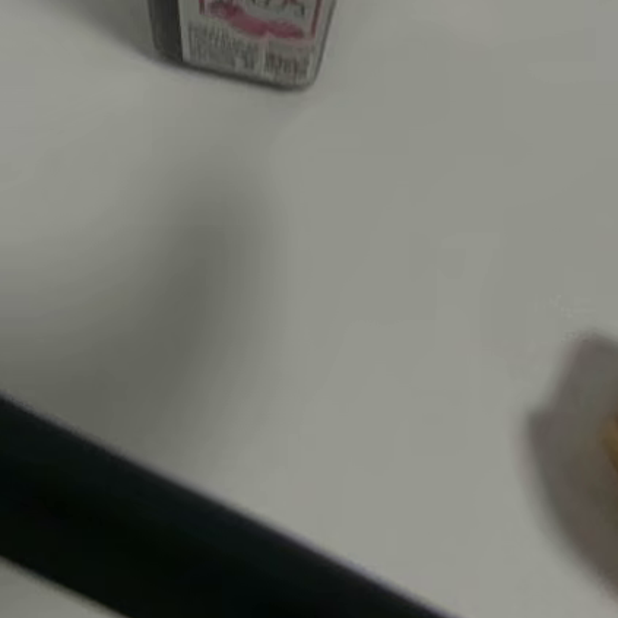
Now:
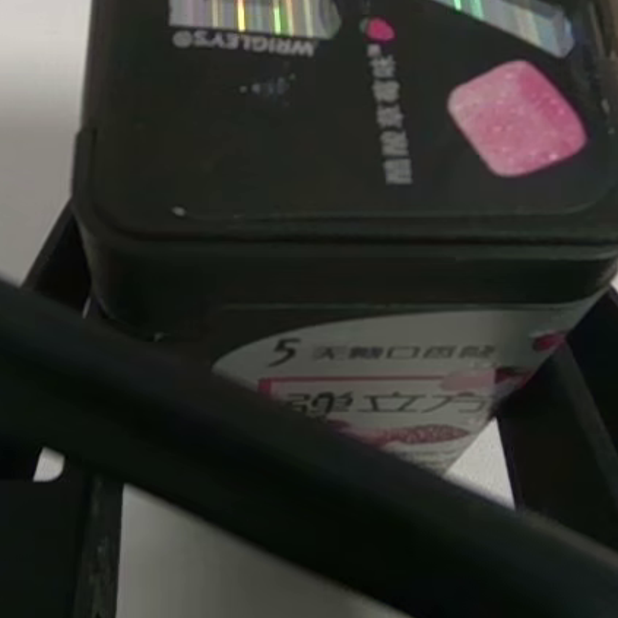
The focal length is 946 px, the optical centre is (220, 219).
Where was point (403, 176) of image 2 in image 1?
out of view
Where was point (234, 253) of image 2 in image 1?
out of view
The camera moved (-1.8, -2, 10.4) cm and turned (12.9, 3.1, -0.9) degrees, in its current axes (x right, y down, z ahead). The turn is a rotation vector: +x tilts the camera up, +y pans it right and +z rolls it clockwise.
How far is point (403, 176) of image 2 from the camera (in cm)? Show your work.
Same point in image 1: out of view, so can't triangulate
Estimated depth ≈ 8.4 cm
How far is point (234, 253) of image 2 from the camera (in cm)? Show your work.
Same point in image 1: out of view, so can't triangulate
Estimated depth ≈ 8.3 cm
